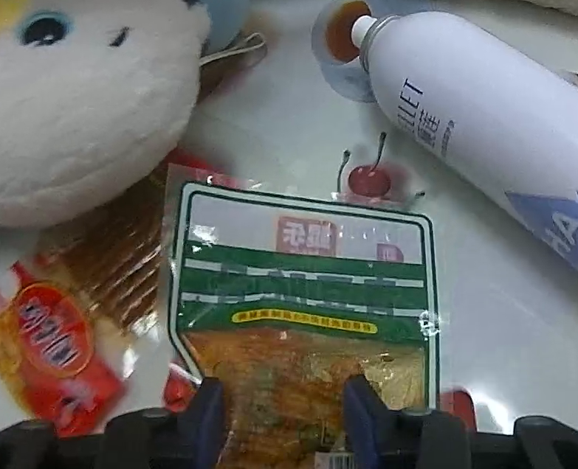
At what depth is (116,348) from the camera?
217mm

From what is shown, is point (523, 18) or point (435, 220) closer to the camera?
point (435, 220)

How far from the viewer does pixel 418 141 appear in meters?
0.230

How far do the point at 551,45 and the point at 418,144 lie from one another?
103mm

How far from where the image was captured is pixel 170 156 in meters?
0.265

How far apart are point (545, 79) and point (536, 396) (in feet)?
0.394

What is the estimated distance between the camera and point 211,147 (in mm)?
267

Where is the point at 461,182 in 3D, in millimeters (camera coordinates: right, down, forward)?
(77, -24, 235)

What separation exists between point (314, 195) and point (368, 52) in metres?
0.069

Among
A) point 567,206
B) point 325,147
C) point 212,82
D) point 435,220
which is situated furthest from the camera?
point 212,82

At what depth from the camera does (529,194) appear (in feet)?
0.615

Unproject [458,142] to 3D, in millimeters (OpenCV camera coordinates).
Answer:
(65, -36, 204)

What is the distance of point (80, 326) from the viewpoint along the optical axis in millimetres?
223

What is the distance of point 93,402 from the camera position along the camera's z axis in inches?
8.12

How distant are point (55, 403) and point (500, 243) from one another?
0.652 feet

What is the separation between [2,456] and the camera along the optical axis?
74 mm

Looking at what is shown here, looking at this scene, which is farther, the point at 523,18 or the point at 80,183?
the point at 523,18

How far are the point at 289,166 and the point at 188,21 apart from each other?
0.266ft

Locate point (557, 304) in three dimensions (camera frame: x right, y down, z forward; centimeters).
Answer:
(10.8, 2.7, 20.0)

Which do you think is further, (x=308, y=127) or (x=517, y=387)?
(x=308, y=127)

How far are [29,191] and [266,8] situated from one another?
7.38 inches

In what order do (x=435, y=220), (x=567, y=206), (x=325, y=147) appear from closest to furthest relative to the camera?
(x=567, y=206) < (x=435, y=220) < (x=325, y=147)

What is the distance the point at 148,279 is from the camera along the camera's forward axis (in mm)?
231
